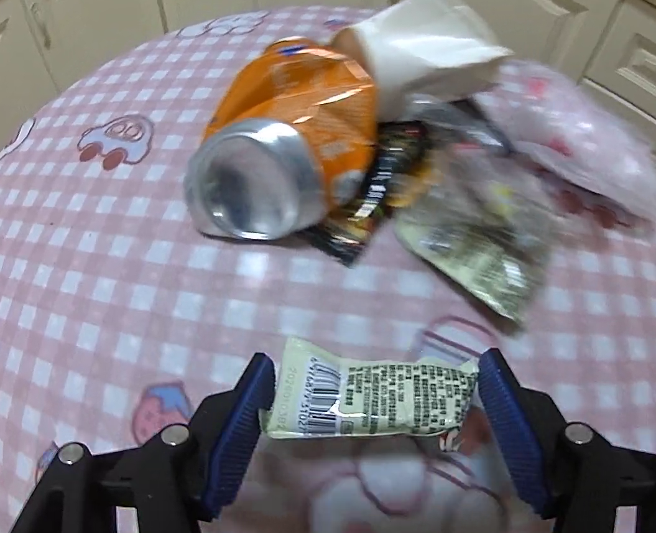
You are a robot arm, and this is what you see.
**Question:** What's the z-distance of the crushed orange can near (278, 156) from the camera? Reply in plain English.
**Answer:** From the viewpoint of this photo, the crushed orange can near (278, 156) is 14.3 cm away.

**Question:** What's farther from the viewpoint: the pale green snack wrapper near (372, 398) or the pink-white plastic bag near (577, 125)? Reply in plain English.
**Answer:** Comparing the pink-white plastic bag near (577, 125) and the pale green snack wrapper near (372, 398), the more distant object is the pink-white plastic bag.

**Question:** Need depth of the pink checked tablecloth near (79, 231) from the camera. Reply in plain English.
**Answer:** The camera's distance to the pink checked tablecloth near (79, 231) comes out to 18.0 cm.

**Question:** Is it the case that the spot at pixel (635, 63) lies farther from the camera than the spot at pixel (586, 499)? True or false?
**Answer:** True.

